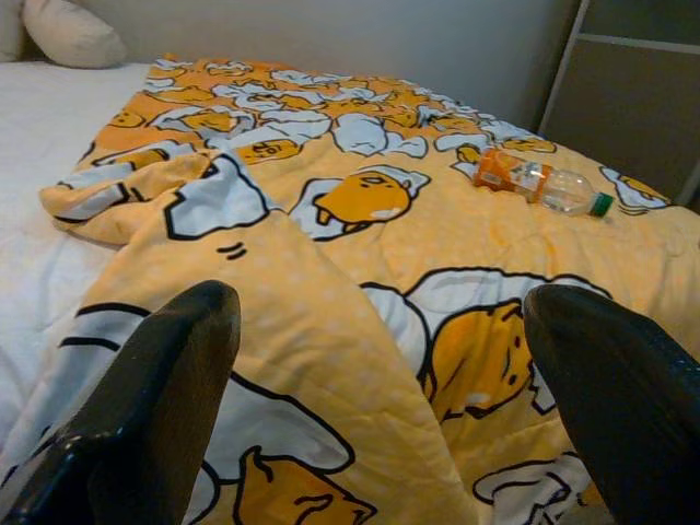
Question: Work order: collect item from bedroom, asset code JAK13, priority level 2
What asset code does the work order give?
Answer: Asset code JAK13

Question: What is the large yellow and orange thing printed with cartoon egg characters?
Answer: It is a quilted blanket or comforter.

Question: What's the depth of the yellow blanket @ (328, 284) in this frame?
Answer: around 37.6 cm

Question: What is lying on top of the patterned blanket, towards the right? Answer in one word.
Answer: Bottle

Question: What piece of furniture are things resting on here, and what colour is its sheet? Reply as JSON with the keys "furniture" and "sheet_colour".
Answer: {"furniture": "bed", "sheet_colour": "white"}

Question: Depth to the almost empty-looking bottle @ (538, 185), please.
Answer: around 60.7 cm

